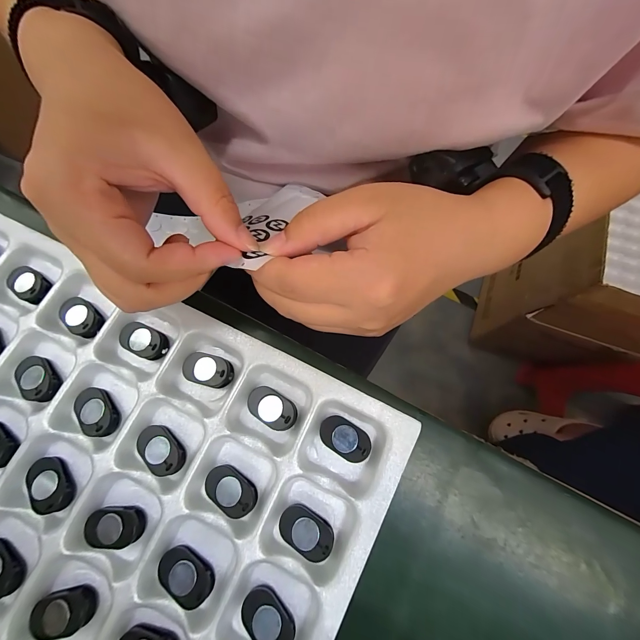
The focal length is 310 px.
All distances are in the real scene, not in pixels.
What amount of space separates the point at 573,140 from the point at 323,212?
0.181 metres

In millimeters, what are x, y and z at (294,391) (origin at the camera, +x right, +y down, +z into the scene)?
(-15, 42, 180)

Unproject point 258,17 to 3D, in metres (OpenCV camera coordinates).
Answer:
(-0.030, -0.147, 0.149)

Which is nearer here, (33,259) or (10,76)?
(33,259)

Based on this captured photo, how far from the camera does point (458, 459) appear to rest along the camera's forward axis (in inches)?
6.70

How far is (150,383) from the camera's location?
17.3cm

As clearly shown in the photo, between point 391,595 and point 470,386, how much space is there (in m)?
0.869

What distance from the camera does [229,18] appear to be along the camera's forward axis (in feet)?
0.501

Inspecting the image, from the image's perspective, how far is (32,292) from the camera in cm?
19.2

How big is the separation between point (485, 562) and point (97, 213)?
23.8 cm

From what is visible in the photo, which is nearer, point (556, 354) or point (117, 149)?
point (117, 149)

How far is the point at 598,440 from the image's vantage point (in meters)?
0.553

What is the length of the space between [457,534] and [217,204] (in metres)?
0.204

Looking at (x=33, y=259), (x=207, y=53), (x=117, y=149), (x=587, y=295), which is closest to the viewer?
(x=117, y=149)

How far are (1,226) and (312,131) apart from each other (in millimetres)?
208

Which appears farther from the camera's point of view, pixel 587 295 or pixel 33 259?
pixel 587 295

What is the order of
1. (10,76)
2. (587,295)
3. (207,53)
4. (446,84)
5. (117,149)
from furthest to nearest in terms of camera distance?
1. (10,76)
2. (587,295)
3. (207,53)
4. (446,84)
5. (117,149)

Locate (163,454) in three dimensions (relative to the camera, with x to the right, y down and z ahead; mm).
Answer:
(-85, 72, 166)

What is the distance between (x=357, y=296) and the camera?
136mm

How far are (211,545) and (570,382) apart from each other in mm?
832

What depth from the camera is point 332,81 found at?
15.9 centimetres

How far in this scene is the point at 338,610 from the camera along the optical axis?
14.2cm

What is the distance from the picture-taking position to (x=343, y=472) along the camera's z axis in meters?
0.168
